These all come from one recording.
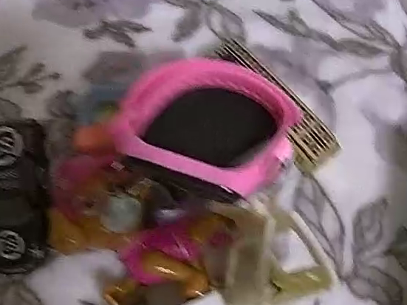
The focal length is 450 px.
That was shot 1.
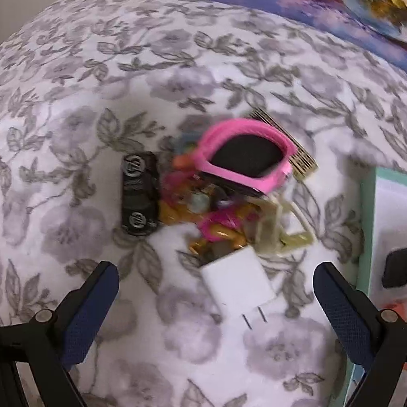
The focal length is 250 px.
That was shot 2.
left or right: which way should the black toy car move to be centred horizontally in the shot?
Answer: Right.
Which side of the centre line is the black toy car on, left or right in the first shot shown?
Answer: Left.
